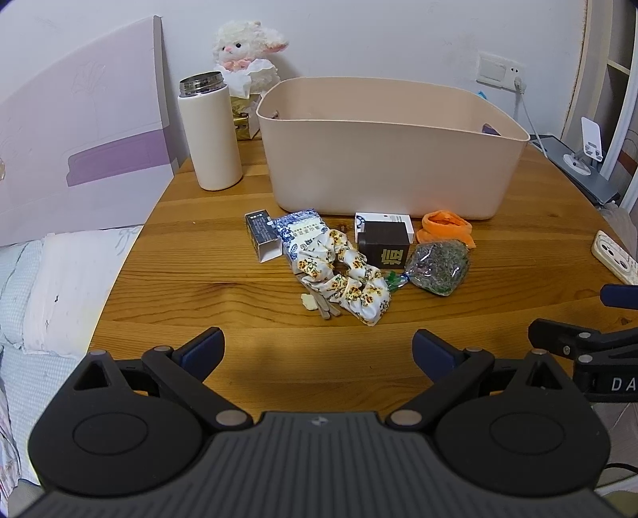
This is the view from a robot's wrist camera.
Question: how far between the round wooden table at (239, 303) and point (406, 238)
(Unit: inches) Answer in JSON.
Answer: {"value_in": 6.2}

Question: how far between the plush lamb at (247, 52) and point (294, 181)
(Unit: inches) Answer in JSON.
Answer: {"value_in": 15.6}

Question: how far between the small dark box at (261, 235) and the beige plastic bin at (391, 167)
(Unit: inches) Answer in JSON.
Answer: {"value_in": 5.4}

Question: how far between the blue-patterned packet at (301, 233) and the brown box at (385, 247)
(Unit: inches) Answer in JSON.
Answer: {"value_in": 3.1}

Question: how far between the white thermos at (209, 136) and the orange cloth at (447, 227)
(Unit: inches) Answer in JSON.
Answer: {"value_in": 11.3}

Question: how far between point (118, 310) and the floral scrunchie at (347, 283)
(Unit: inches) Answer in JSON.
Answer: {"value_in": 8.8}

